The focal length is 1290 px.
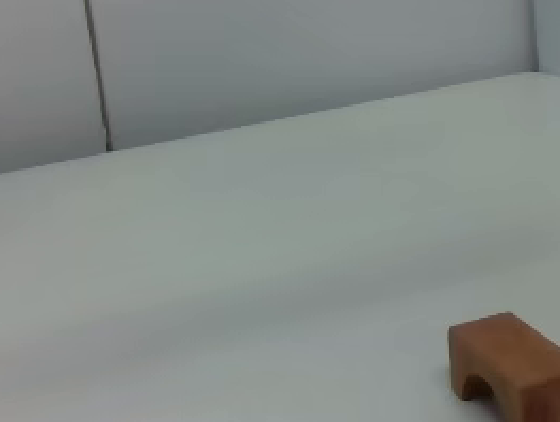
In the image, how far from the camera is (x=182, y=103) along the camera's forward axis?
3.015ft

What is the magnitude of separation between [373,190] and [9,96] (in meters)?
0.27

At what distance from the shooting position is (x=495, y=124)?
2.840ft

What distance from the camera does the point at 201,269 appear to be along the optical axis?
67.1 cm

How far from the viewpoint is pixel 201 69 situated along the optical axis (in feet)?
3.00

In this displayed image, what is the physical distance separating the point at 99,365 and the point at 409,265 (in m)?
0.17

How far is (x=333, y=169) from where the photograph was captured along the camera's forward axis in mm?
806

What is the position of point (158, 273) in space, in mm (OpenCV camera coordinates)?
(-62, 32, 674)

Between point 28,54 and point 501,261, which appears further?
point 28,54

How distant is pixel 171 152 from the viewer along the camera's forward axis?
876 millimetres

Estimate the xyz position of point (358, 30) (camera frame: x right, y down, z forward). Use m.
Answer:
(0.058, -0.132, 0.939)

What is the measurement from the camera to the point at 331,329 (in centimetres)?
58.7

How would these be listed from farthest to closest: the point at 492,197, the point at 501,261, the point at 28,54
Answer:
the point at 28,54, the point at 492,197, the point at 501,261

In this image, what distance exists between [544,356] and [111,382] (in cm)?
19.2

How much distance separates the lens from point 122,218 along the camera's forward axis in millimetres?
759

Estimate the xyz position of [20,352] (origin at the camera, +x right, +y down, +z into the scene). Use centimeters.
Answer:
(-11.7, 6.4, 60.0)

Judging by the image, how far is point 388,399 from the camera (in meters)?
0.52

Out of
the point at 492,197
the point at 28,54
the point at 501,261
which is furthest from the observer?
the point at 28,54

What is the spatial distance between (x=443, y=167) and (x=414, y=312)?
0.693ft

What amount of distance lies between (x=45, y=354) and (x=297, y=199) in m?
0.21

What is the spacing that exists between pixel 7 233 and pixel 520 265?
301 mm
